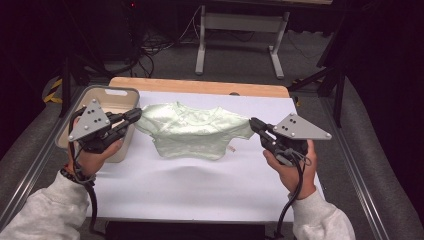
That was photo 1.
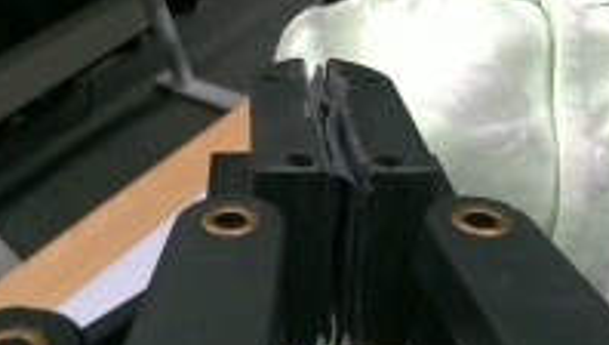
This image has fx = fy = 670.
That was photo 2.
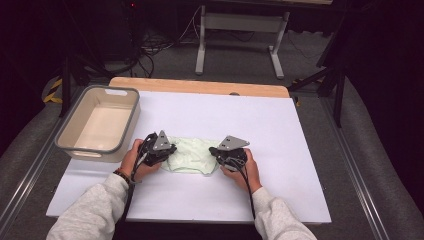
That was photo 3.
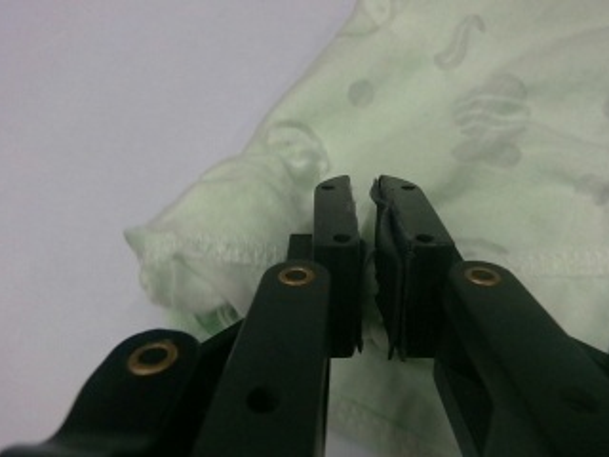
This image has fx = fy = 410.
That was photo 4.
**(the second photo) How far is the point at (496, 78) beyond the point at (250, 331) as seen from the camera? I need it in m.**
Around 0.078 m, I think.

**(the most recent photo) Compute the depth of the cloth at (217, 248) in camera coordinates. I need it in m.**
About 0.092 m.

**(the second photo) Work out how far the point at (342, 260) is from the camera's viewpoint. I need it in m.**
About 0.090 m from the camera.

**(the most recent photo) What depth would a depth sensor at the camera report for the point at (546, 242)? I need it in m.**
Roughly 0.098 m.

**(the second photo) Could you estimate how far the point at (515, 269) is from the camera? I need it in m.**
Its depth is about 0.069 m.

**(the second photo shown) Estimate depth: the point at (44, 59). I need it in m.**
1.761 m.

